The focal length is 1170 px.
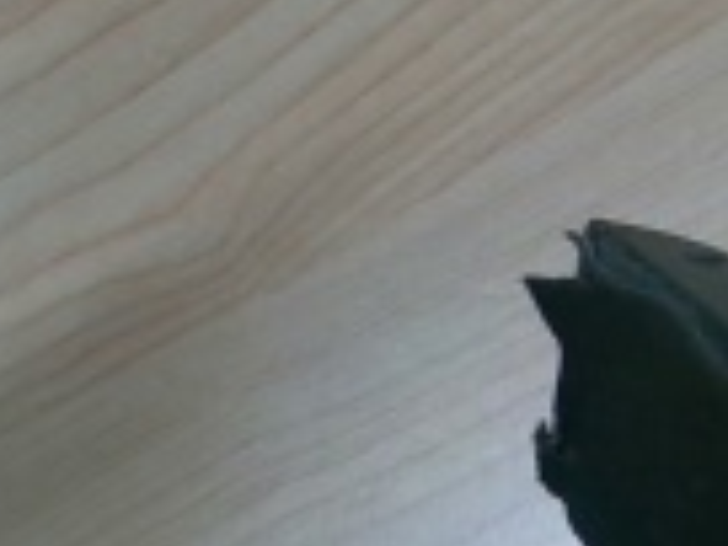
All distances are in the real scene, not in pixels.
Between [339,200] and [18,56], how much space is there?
0.183ft

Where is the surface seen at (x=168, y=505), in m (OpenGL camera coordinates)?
(-0.030, -0.036, -0.174)

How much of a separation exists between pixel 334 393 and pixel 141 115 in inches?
2.10

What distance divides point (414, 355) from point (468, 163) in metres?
0.033

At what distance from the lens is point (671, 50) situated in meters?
0.207

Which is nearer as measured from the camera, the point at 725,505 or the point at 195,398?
the point at 725,505

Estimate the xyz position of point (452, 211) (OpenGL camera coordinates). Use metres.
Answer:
(0.013, 0.010, -0.193)

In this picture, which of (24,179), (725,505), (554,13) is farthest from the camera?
(554,13)

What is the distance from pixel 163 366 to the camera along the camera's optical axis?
17.7cm

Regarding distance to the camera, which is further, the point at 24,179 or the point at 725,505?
the point at 24,179

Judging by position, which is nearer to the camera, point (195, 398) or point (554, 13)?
point (195, 398)

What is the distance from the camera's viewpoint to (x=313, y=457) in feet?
0.592

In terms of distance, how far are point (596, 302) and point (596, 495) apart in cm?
1.7

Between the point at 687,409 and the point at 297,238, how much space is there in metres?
0.098

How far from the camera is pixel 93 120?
0.594ft

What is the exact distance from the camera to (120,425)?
0.174m

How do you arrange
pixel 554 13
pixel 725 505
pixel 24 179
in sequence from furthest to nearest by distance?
1. pixel 554 13
2. pixel 24 179
3. pixel 725 505

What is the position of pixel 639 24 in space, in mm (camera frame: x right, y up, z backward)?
(44, 41, -206)

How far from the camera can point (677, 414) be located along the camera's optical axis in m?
0.097

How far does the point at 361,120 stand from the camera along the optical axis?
191 mm

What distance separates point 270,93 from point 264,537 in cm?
7.0

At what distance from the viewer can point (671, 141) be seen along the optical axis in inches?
8.02

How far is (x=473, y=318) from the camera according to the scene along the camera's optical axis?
190 millimetres
